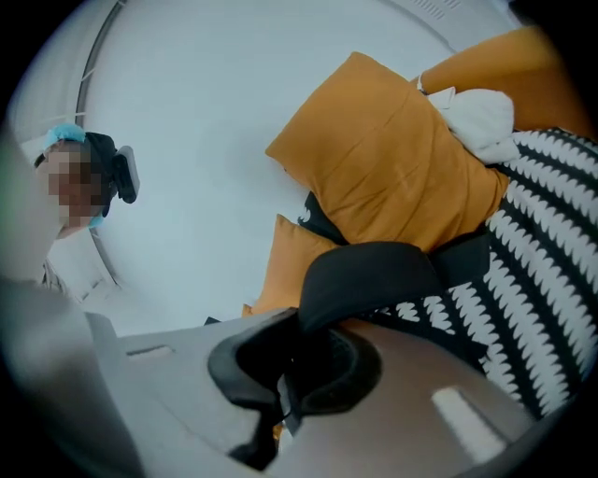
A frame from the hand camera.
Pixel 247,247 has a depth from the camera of 60 cm.
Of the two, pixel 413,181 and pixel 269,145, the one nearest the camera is pixel 413,181.
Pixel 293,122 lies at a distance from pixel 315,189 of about 18 cm.
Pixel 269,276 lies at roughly 46 cm from the camera.
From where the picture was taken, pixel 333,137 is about 25 cm away.
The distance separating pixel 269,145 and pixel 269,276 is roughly 42 cm.
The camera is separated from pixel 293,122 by 29 cm.
